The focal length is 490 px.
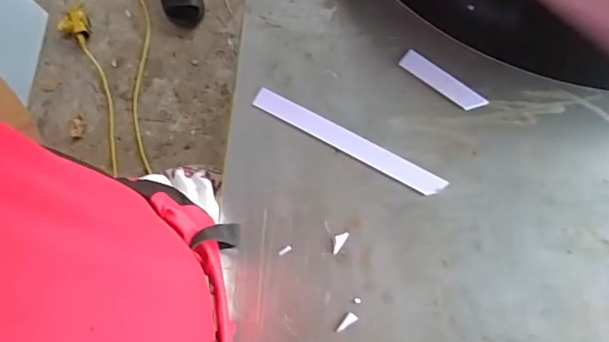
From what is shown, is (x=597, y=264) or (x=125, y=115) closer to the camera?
(x=597, y=264)

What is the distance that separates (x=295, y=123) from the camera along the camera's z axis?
0.608 meters

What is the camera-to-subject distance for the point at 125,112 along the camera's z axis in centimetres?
146.5

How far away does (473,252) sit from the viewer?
1.845 ft

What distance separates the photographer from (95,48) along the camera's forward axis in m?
1.506

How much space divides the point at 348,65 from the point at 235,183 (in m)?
0.211

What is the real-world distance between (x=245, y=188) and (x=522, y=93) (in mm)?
369

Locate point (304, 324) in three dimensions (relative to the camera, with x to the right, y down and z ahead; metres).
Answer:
(0.000, 0.172, 0.547)

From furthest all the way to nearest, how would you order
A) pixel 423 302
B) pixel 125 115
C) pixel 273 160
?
pixel 125 115 → pixel 273 160 → pixel 423 302

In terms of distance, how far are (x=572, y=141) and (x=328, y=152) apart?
0.300m

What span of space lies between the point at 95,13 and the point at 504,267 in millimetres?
1449

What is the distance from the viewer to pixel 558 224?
0.568 m

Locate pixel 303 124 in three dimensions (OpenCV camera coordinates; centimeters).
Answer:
(-0.1, -5.8, 60.7)

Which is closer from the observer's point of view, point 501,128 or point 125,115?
point 501,128

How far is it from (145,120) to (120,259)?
1244 mm

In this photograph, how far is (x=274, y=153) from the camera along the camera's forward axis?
0.605 meters

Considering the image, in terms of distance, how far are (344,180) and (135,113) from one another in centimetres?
105.7

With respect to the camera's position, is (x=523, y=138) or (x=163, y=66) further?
(x=163, y=66)

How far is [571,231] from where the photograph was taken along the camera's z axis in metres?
0.565

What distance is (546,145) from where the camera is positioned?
23.57 inches

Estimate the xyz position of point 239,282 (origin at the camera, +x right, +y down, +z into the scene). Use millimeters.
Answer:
(-76, 129, 565)

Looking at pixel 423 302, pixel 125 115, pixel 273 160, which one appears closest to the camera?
pixel 423 302

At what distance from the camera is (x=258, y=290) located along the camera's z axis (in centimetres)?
56.2
